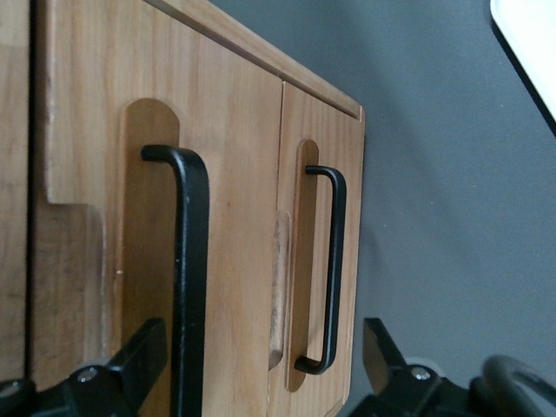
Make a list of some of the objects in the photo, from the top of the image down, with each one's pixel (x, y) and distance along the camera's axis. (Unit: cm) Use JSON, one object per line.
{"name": "wooden cabinet", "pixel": [19, 234], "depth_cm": 11.6}
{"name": "wooden cabinet", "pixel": [101, 264], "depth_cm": 13.8}

